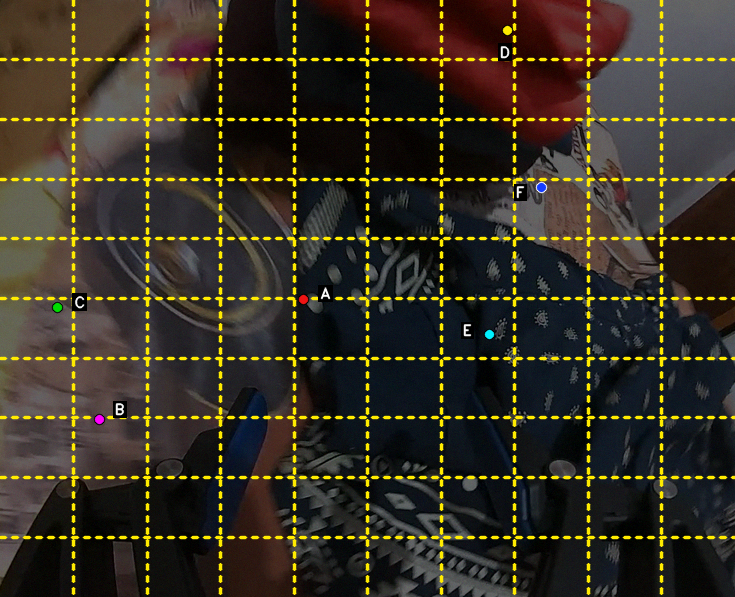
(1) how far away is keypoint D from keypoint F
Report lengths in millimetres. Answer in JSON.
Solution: {"value_mm": 244}
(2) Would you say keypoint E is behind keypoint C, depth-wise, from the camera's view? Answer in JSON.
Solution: {"value": true}
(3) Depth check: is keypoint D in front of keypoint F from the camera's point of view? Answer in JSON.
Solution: {"value": true}
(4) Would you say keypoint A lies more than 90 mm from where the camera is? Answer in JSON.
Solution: {"value": true}
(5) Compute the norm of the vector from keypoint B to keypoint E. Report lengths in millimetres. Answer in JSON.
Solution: {"value_mm": 200}
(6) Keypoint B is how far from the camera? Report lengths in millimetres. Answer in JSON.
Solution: {"value_mm": 123}
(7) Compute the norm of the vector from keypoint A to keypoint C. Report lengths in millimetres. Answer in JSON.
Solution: {"value_mm": 127}
